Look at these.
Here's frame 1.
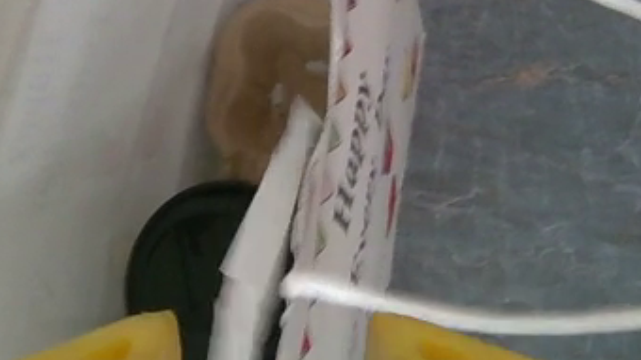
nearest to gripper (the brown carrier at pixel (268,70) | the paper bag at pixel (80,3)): the paper bag
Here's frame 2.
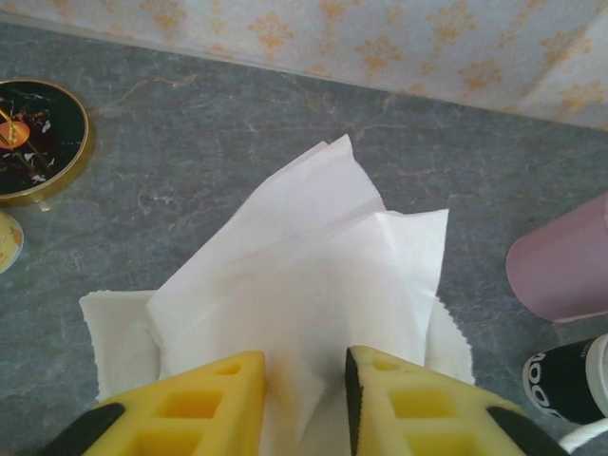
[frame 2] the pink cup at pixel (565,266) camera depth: 35 centimetres
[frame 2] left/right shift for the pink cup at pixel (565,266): 25 centimetres right
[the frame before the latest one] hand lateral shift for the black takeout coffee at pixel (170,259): 4 centimetres left
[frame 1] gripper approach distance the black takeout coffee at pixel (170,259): 17 centimetres
